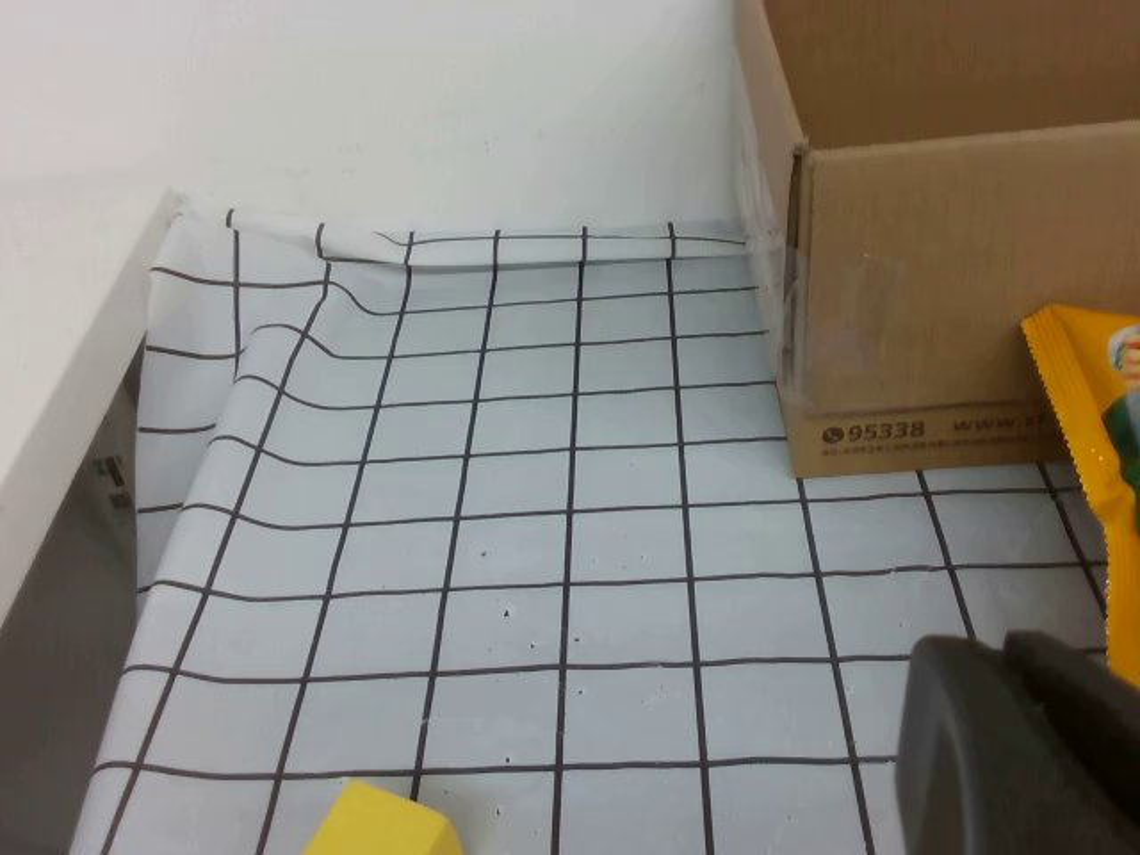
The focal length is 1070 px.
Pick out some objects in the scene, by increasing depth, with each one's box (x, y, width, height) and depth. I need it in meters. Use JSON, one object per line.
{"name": "brown cardboard box", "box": [737, 0, 403, 476], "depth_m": 0.348}
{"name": "yellow snack bag", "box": [1022, 305, 118, 381], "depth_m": 0.357}
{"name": "white checkered cloth", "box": [73, 212, 1030, 643], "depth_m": 0.445}

